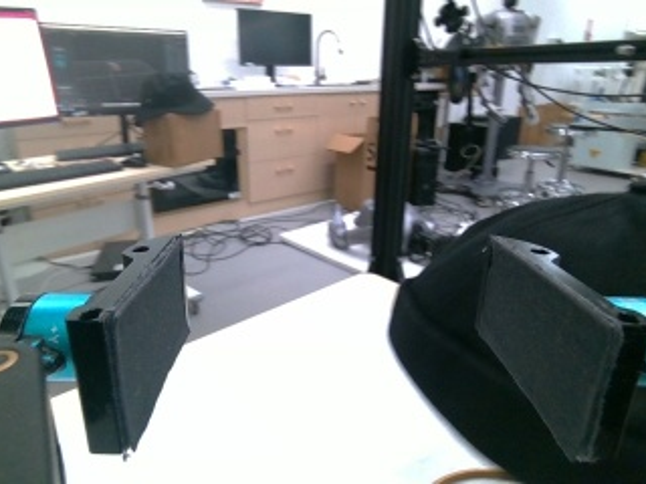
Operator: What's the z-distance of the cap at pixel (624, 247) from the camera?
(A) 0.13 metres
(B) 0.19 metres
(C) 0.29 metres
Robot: (B) 0.19 metres
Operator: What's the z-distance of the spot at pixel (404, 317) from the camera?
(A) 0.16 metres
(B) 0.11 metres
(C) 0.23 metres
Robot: (C) 0.23 metres
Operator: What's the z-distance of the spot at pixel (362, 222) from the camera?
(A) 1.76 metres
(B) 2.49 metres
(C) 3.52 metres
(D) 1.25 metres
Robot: (B) 2.49 metres
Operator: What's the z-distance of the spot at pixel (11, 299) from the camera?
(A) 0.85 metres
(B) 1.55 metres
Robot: (B) 1.55 metres
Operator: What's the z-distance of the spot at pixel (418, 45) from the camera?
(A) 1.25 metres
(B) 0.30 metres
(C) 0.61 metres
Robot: (A) 1.25 metres
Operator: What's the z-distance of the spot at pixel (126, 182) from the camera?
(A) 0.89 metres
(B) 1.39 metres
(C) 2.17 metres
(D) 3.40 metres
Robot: (B) 1.39 metres
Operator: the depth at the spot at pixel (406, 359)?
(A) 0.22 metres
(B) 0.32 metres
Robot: (A) 0.22 metres
